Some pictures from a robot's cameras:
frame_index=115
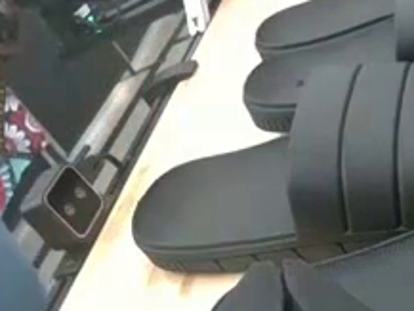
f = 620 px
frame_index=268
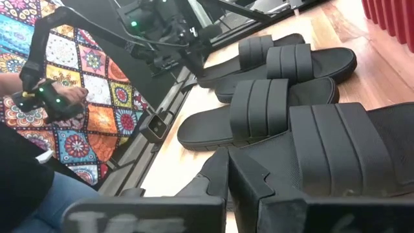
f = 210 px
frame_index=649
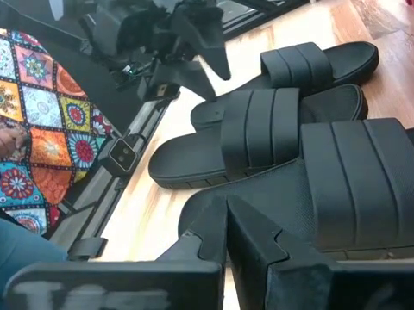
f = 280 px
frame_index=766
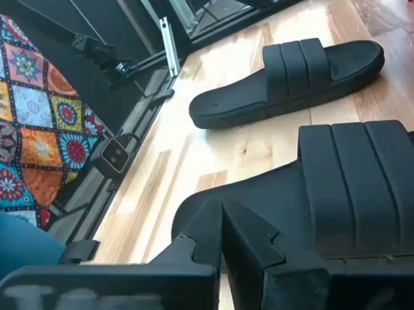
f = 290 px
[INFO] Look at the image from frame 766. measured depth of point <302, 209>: 8.3 in
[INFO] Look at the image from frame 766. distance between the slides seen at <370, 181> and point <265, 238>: 5.1 in
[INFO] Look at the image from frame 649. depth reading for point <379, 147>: 7.2 in
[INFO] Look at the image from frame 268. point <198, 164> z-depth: 13.0 in
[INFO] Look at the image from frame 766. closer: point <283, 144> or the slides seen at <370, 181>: the slides seen at <370, 181>
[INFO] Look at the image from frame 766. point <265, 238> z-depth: 2.8 in
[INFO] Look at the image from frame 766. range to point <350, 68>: 12.6 in
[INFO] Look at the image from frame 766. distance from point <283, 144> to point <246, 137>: 2.2 in
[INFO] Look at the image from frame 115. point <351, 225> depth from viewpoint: 10.6 in
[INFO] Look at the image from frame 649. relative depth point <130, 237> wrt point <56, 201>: -65.7 in
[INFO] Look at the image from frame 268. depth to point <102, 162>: 78.5 in
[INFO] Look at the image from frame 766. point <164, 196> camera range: 13.5 in
